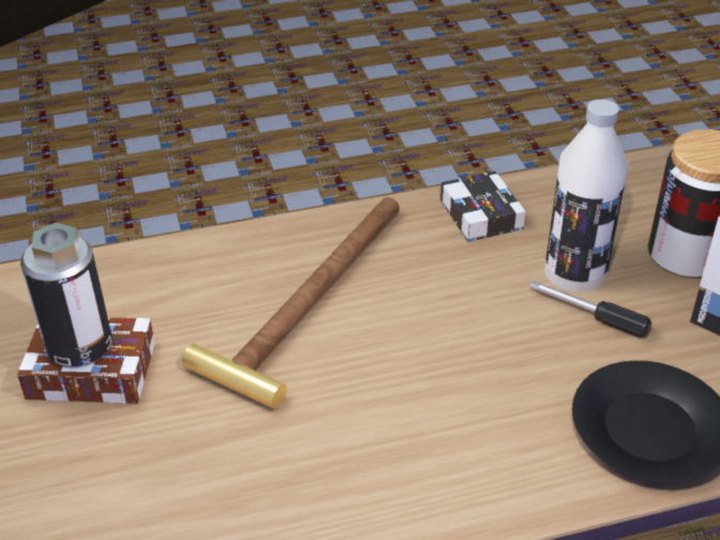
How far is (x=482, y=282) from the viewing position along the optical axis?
1.18 metres

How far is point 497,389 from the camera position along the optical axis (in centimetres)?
105.6

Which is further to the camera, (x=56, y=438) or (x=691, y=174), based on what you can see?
(x=691, y=174)

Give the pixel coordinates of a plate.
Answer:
(653, 421)

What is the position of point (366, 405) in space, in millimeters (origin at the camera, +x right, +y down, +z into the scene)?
(7, 134, 1041)

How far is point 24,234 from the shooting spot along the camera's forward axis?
2.66 metres

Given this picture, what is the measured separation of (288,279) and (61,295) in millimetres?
292

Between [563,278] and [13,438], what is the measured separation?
59.5 cm

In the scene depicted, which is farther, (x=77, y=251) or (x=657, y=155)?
(x=657, y=155)

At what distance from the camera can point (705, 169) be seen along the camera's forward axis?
1087mm

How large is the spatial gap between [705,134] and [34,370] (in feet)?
2.42

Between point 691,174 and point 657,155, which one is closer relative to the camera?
point 691,174

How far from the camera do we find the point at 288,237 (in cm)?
123.8

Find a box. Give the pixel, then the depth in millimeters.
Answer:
(94, 377), 1022 millimeters

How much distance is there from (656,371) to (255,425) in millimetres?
400

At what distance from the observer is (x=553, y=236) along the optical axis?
1141mm

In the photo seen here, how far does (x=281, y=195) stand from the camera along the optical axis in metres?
2.77

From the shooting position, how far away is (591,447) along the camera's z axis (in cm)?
98.0

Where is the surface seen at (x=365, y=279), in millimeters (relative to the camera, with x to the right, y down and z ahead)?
(7, 10, 1182)
